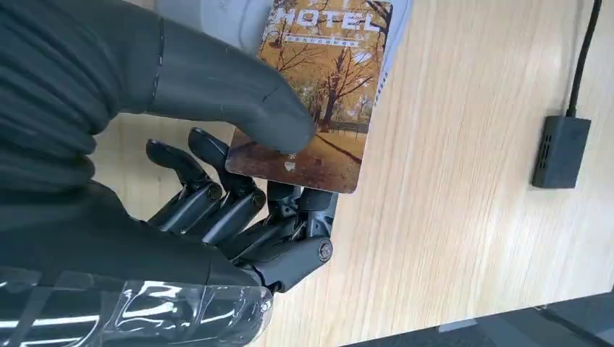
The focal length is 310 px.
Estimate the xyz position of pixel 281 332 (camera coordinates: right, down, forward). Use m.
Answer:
(-0.019, 0.114, 0.228)

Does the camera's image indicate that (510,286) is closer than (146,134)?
No

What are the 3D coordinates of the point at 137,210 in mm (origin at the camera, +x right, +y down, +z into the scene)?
(-100, 20, 184)

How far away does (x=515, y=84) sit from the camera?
0.882 feet

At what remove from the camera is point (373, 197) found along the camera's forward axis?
23.5 cm

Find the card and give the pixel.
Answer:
(326,87)

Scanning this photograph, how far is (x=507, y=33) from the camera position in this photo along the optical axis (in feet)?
0.830

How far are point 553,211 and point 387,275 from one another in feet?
0.701

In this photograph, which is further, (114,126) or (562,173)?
(562,173)

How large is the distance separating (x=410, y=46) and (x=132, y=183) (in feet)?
0.667

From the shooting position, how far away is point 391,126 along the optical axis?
0.747 ft

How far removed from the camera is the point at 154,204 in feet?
0.612

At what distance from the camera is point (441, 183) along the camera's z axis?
0.260 metres

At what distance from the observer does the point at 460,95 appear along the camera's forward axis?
0.248 metres

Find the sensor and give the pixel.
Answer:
(218, 17)

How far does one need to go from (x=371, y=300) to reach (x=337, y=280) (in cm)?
4.1

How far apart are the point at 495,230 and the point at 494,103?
0.122 m

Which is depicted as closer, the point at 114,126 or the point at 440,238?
the point at 114,126

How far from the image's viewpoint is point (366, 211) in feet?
0.771
